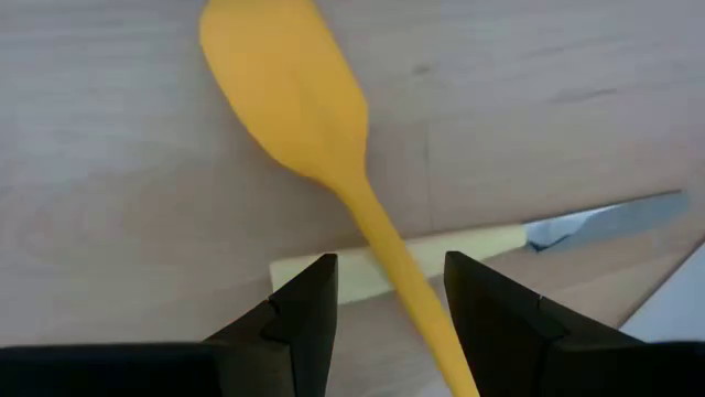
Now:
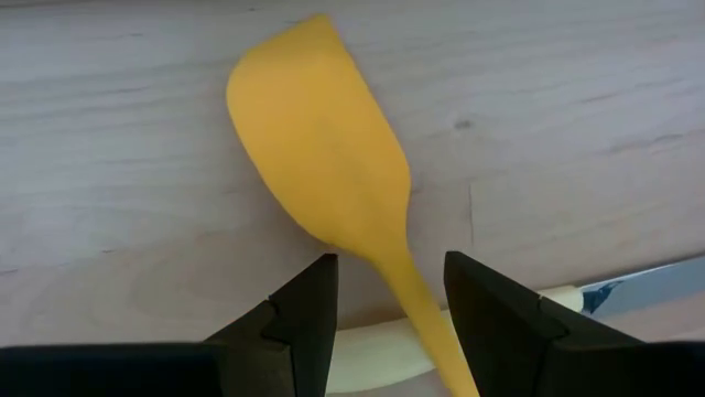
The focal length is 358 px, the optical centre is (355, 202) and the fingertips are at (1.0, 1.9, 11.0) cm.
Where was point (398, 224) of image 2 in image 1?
[358, 157]
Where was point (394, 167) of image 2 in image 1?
[354, 108]
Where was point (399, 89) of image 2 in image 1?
[361, 35]
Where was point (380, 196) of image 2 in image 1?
[342, 134]
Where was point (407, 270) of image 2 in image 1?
[368, 201]
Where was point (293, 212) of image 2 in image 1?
[266, 145]
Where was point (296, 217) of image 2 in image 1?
[270, 150]
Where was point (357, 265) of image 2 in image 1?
[321, 193]
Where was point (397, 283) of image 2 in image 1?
[358, 213]
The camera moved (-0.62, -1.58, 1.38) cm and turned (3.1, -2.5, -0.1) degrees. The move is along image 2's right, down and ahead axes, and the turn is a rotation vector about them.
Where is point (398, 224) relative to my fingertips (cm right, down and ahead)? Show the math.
In image 1: (358, 157)
Lens distortion: small
Without the rotation = (358, 157) rotated by (-3.1, 2.5, 0.1) degrees = (374, 177)
Parallax in y = 177 - 224 = -47 px
Pixels from centre = 177 - 202 = -25 px
Depth = (focal length * move down - pixels from centre * move ahead) / parallax = (358 * (-1.58) - (-25) * 1.38) / (-47) = (-565.64 - (-34.5)) / (-47) = -531.14 / (-47) = 11.3 cm
Right of the camera = (x - centre x) * depth / focal length = (398 - 355) * 11.3 / 358 = 1.4 cm
Down from the camera = (y - centre y) * depth / focal length = (224 - 202) * 11.3 / 358 = 0.7 cm
From the fingertips = (right, down, depth) - fingertips = (1.4, 0.7, 11.3) - (1.0, 1.9, 11.0) = (0.4, -1.2, 0.3) cm
Would the fingertips close on that exact spot? maybe
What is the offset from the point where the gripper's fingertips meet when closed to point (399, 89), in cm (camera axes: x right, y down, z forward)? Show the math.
In image 1: (361, 35)
Lens distortion: small
Without the rotation = (361, 35) rotated by (-3.1, 2.5, 0.1) degrees = (377, 58)
Parallax in y = 58 - 89 = -31 px
Pixels from centre = 58 - 202 = -144 px
Depth = (focal length * move down - pixels from centre * move ahead) / parallax = (358 * (-1.58) - (-144) * 1.38) / (-31) = (-565.64 - (-198.72)) / (-31) = -366.92 / (-31) = 11.8 cm
Right of the camera = (x - centre x) * depth / focal length = (399 - 355) * 11.8 / 358 = 1.5 cm
Down from the camera = (y - centre y) * depth / focal length = (89 - 202) * 11.8 / 358 = -3.7 cm
From the fingertips = (right, down, depth) - fingertips = (1.5, -3.7, 11.8) - (1.0, 1.9, 11.0) = (0.5, -5.6, 0.8) cm
Would the fingertips close on that exact spot? no
